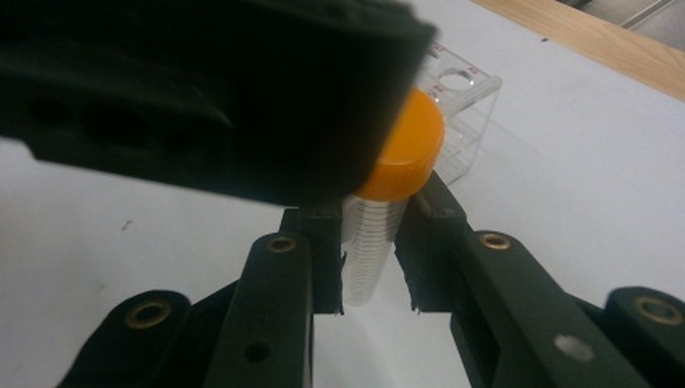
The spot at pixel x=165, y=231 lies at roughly 8.6 inches from the camera.
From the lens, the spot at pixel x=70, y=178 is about 9.7 inches away.
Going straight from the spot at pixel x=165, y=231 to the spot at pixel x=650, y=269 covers 10.9 inches.
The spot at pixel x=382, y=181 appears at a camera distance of 2.8 inches.
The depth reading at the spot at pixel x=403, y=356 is 6.7 inches.
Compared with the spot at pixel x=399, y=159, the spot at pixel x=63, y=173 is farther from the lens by 7.2 inches.
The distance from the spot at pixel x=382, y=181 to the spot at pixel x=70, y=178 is 10.5 inches.
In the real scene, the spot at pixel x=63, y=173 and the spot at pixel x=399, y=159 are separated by 11.0 inches, point to point.
